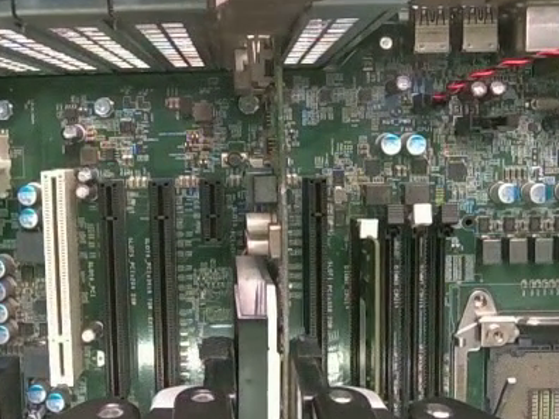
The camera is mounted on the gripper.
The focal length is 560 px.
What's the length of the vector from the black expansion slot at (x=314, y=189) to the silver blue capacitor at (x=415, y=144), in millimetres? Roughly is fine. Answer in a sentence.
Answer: As the crow flies, the black expansion slot at (x=314, y=189) to the silver blue capacitor at (x=415, y=144) is 43 mm.
